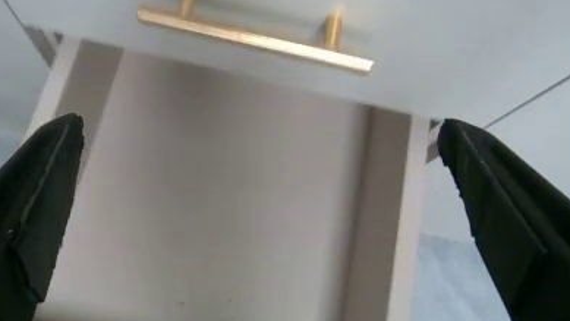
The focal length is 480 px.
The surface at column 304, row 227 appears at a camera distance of 55 cm.
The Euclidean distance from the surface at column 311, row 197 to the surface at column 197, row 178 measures 13 cm.
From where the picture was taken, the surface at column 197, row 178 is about 54 cm away.
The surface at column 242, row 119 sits 56 cm from the camera.
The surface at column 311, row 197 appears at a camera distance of 56 cm.
